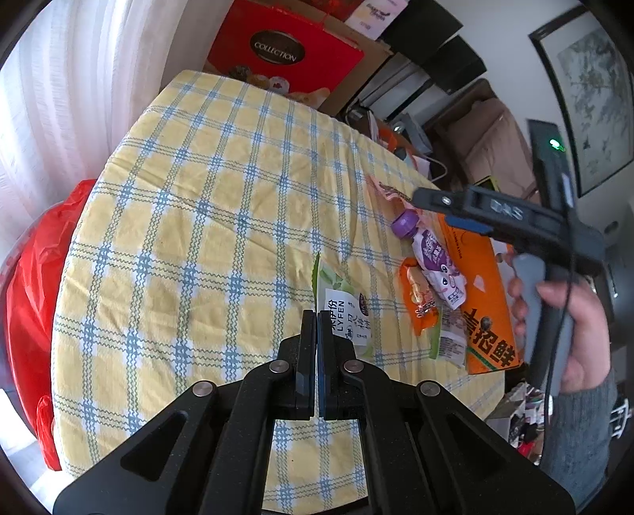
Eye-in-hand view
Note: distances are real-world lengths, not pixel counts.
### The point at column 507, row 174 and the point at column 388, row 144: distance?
about 66.6 centimeters

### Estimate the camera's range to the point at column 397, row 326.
about 20.7 centimeters

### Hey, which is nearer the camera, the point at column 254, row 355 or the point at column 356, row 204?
the point at column 254, row 355

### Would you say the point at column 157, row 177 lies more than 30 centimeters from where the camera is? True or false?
false

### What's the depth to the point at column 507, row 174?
about 82.1 centimeters

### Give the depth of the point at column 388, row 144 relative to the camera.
about 68.1 centimeters

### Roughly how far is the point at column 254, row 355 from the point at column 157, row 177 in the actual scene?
about 13.7 centimeters

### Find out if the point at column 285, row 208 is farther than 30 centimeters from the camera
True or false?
false

